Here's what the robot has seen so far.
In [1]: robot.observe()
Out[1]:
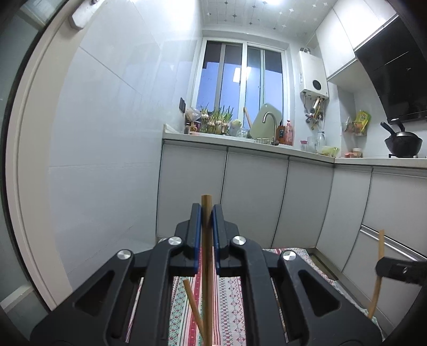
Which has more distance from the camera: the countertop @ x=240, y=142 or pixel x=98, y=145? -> the countertop @ x=240, y=142
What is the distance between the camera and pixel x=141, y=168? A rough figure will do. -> roughly 73 cm
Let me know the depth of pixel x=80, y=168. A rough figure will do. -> roughly 35 cm
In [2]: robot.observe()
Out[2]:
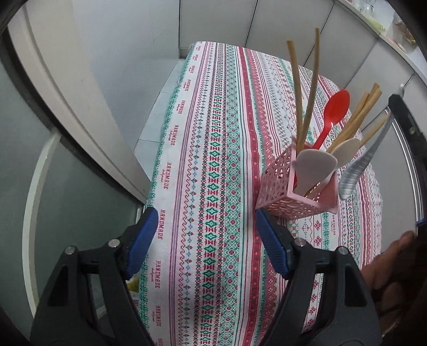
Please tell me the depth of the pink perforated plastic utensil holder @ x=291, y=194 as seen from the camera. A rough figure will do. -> roughly 14 cm
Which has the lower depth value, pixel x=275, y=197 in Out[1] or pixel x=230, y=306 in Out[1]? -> pixel x=230, y=306 in Out[1]
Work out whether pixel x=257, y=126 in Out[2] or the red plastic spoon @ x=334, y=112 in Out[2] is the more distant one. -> pixel x=257, y=126 in Out[2]
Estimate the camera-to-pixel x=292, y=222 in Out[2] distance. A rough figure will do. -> roughly 23 cm
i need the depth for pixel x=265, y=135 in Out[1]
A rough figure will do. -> roughly 130 cm
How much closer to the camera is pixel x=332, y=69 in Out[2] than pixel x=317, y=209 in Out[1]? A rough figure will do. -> 25 cm
